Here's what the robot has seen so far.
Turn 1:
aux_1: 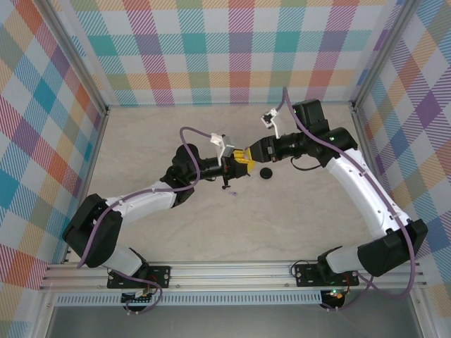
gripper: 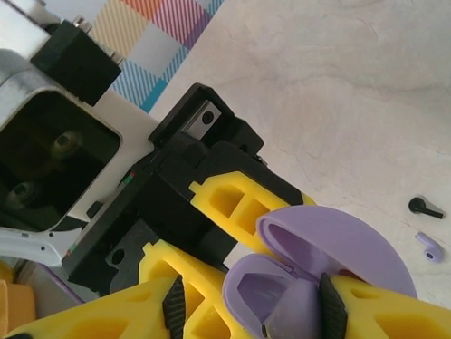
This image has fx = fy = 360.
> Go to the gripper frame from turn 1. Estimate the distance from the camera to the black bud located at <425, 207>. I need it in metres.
0.346m
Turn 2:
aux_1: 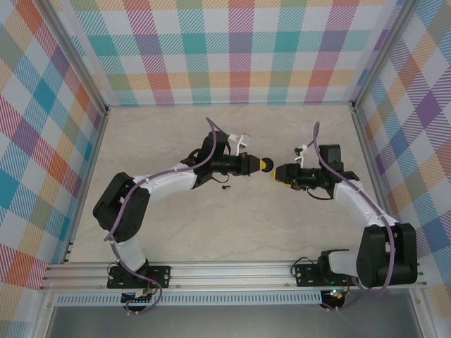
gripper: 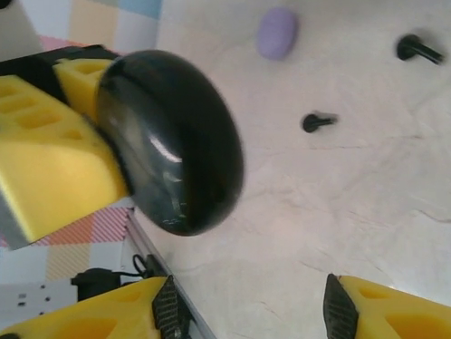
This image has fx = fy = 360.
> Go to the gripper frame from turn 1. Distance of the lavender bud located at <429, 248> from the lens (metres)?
0.332m
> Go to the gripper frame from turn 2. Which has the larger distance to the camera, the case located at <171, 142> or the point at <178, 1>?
the point at <178, 1>
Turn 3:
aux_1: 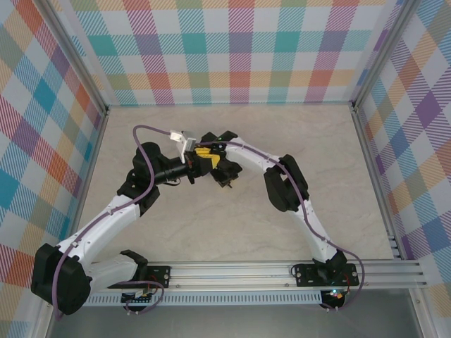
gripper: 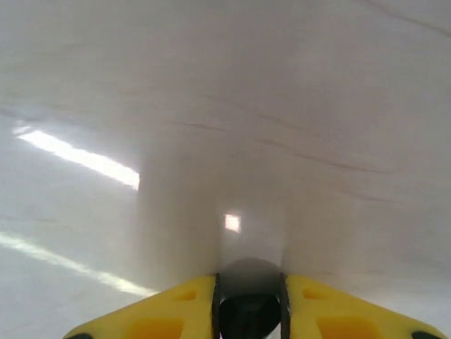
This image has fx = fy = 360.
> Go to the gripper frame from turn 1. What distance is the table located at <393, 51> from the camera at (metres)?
0.417m
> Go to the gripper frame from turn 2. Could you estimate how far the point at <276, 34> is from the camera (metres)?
0.326m
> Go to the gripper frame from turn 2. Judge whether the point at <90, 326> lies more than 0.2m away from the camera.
nope
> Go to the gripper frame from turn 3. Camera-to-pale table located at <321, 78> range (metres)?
0.067m
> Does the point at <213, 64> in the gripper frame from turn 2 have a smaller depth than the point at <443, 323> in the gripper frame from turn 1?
nope
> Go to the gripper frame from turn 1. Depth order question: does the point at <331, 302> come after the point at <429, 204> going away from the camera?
nope
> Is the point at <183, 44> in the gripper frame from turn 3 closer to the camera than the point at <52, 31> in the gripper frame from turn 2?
yep
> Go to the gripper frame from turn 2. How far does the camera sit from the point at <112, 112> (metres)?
0.086m
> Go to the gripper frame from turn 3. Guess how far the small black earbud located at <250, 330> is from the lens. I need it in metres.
0.090m
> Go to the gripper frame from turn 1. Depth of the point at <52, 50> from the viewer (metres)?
0.100m
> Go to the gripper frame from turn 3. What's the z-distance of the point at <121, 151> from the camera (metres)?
0.076m
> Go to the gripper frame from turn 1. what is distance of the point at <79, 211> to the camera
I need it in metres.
0.146m
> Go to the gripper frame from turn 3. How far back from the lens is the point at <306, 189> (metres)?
0.079m
